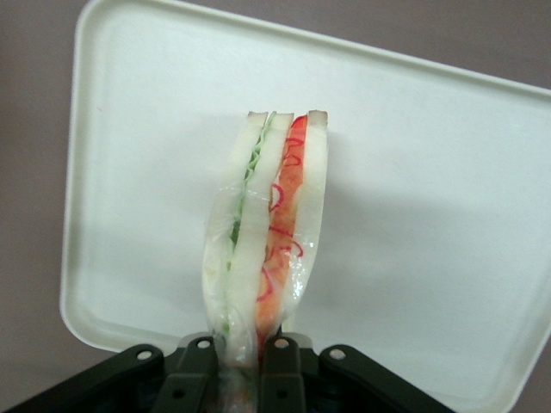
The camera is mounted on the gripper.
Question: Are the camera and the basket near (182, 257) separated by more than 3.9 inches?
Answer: no basket in view

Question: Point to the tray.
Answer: (430, 189)

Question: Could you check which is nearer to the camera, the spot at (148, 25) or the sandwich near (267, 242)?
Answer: the sandwich near (267, 242)

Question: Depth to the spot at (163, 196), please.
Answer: 9.9 inches

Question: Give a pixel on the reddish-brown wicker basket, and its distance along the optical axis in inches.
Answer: not in this picture

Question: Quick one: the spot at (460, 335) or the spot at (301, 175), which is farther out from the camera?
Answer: the spot at (460, 335)

